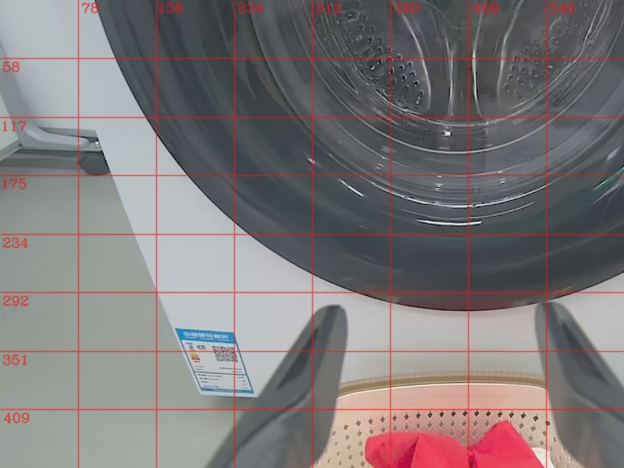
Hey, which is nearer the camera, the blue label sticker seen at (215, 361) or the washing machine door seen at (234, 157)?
washing machine door
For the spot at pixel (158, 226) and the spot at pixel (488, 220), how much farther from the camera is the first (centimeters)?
9.6
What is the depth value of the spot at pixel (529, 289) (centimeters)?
36.6
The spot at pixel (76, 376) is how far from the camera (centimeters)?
63.0
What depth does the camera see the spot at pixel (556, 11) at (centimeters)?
32.3
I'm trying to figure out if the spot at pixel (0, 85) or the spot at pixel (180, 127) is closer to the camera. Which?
spot at pixel (180, 127)
